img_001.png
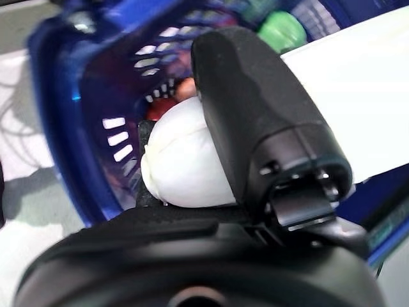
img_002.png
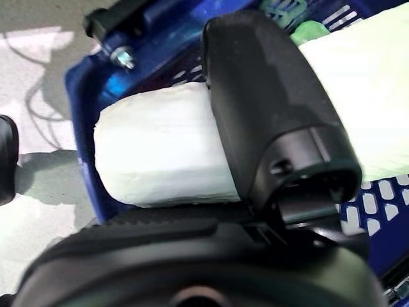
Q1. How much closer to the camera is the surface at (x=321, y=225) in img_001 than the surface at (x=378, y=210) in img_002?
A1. 13.5 cm

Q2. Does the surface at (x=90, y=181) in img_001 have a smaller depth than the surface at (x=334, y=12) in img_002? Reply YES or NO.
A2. YES

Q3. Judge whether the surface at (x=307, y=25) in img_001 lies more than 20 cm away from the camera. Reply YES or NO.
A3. YES

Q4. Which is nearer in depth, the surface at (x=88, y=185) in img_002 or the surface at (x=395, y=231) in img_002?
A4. the surface at (x=88, y=185) in img_002

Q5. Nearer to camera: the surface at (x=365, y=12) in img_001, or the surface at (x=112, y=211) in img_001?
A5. the surface at (x=112, y=211) in img_001

